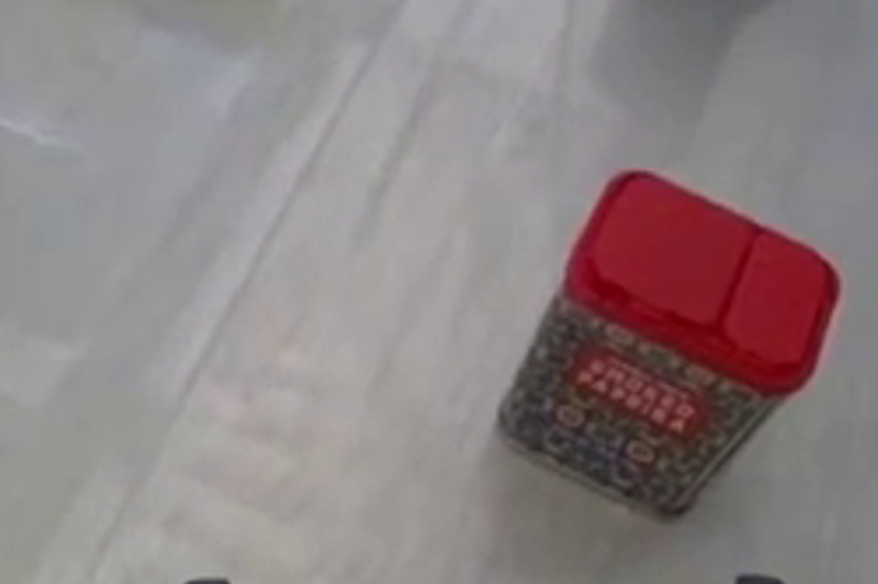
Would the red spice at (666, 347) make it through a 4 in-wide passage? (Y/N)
Y.
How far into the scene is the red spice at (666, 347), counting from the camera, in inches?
11 in.
